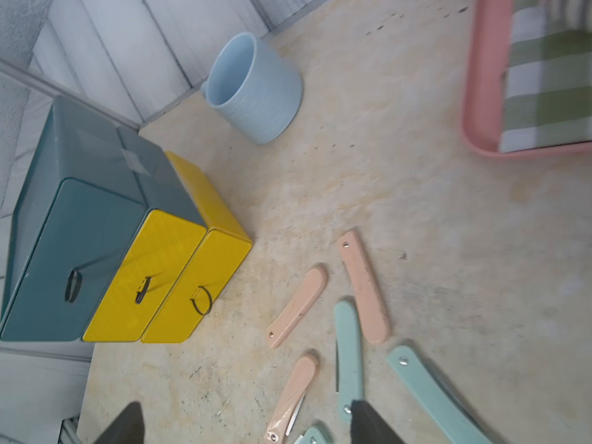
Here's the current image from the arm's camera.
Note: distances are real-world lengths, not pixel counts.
Let me check the distance from the spot at (239, 351) to the spot at (419, 179).
Answer: 26.5 cm
Give an estimate of the distance between the spot at (579, 43) and the spot at (226, 396).
Answer: 42.9 cm
Is the spot at (239, 351) or is the spot at (578, 290) the farther one from the camera?
Answer: The spot at (239, 351)
Please tell me the depth of the spot at (312, 151) as seen from the camera.
Answer: 36.5 cm
which of the spot at (218, 183) and the spot at (226, 396) does the camera see from farther away
Answer: The spot at (218, 183)
Let me know the depth of the spot at (579, 43).
Answer: 23.8 cm
